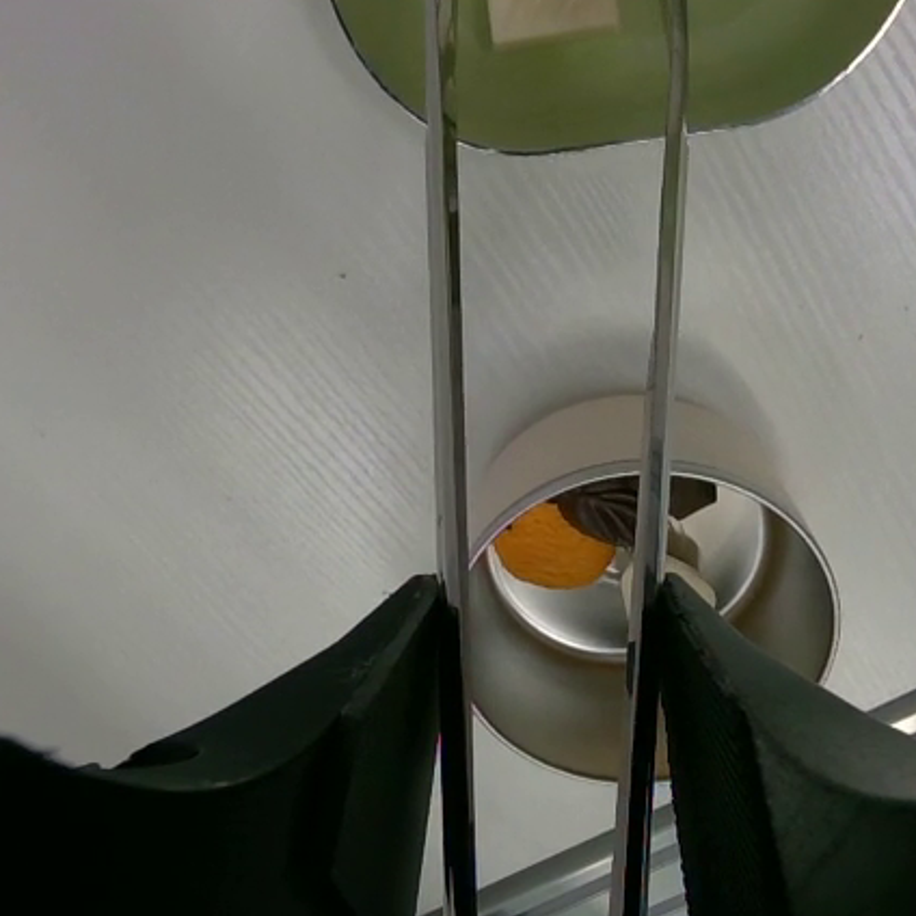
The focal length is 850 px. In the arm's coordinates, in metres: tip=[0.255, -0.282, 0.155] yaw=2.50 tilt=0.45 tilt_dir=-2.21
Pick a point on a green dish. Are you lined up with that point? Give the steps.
Green dish: pixel (780, 33)
Where the gripper would land: (551, 369)
Offset right in the picture ≈ 0.062 m
Offset up in the picture ≈ 0.097 m
Picture right, in the arm's axes = (cos(yaw), sin(yaw)) = (cos(2.50), sin(2.50)) = (-0.801, 0.598)
Picture up, in the arm's axes = (-sin(yaw), cos(yaw)) = (-0.598, -0.801)
Move = offset right × picture right + offset up × picture up = 0.062 × (-0.801, 0.598) + 0.097 × (-0.598, -0.801) = (-0.108, -0.041) m
New position = tip + move = (0.255, -0.282) + (-0.108, -0.041) = (0.147, -0.323) m
Length of the move = √((-0.108)² + (-0.041)²) = 0.116 m
Lined up (within 0.02 m)? 0.116 ≥ 0.02, so no
